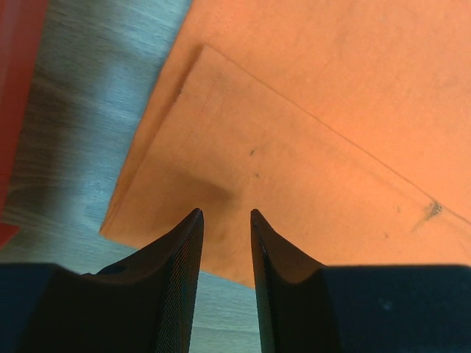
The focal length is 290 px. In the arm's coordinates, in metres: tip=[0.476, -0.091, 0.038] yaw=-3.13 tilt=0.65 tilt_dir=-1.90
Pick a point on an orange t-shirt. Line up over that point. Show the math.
Orange t-shirt: pixel (308, 132)
Going straight down, the gripper lands at: (218, 204)
Gap right in the picture ≈ 0.052 m
Gap up in the picture ≈ 0.040 m
Picture right, in the arm's axes = (cos(yaw), sin(yaw)) = (cos(-3.13), sin(-3.13)) = (-1.000, -0.012)
Picture up, in the arm's axes = (-sin(yaw), cos(yaw)) = (0.012, -1.000)
Move = gap right · picture right + gap up · picture up = 0.052 · (-1.000, -0.012) + 0.040 · (0.012, -1.000) = (-0.052, -0.041) m
Target = tip + move = (0.476, -0.091) + (-0.052, -0.041) = (0.424, -0.132) m
Length of the move = √((-0.052)² + (-0.041)²) = 0.066 m
Lined up already (within 0.02 m)? 0.066 ≥ 0.02, so no
